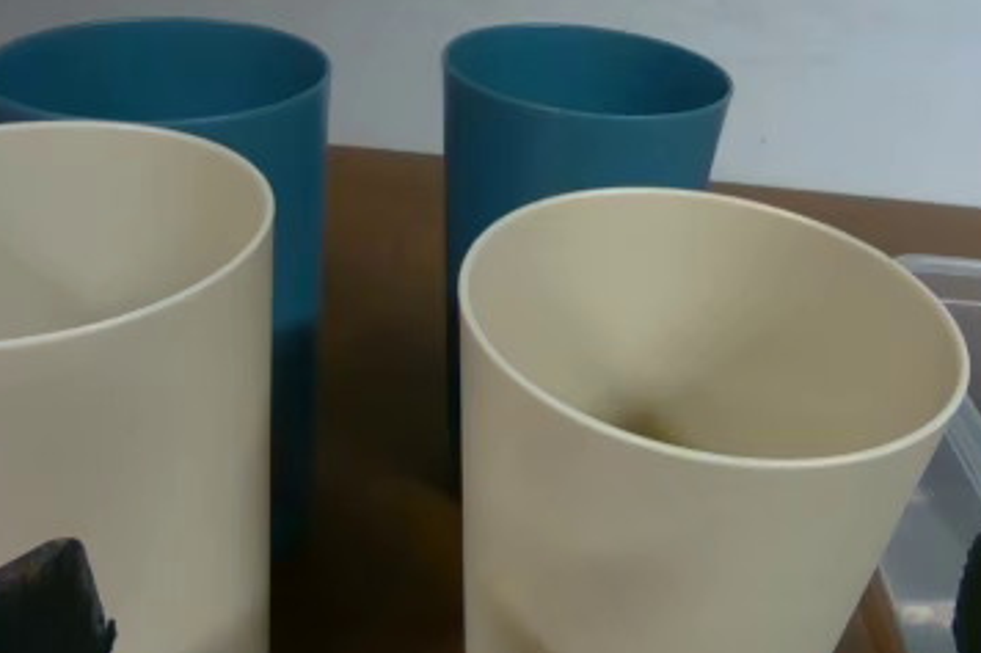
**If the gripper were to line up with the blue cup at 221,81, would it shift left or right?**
In this image, the blue cup at 221,81 sits on the gripper's left.

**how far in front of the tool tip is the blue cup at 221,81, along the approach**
Only counting the approach direction, the blue cup at 221,81 is forward of the fingertip plane by 0.212 m.

